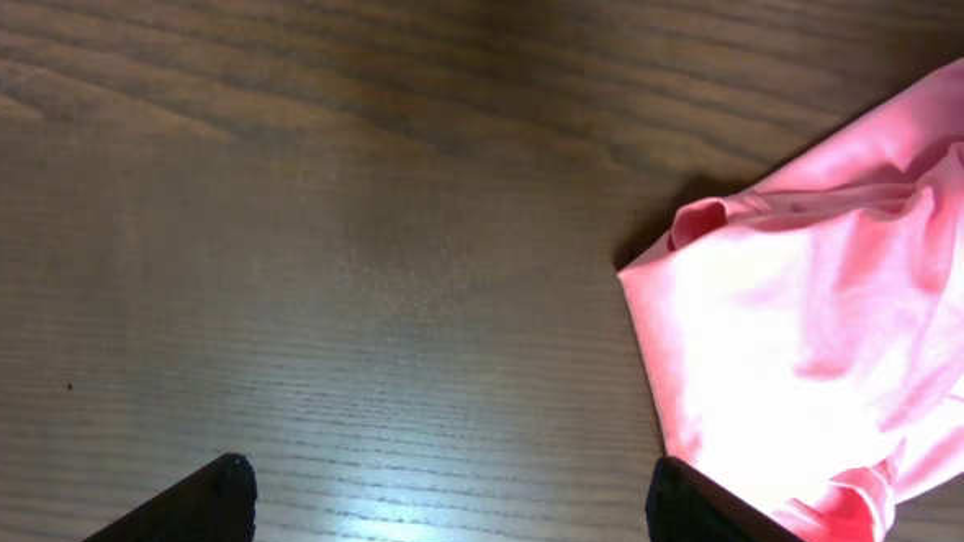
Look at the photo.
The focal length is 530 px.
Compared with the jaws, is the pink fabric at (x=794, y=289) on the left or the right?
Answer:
I'm going with right.
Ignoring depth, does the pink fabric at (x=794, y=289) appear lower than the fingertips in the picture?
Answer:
No.
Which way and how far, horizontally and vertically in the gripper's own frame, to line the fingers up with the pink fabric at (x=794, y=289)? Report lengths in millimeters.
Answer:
It's 152 millimeters right and 25 millimeters down in the gripper's frame.
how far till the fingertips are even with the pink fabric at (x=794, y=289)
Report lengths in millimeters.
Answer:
About 136 millimeters, forward only.
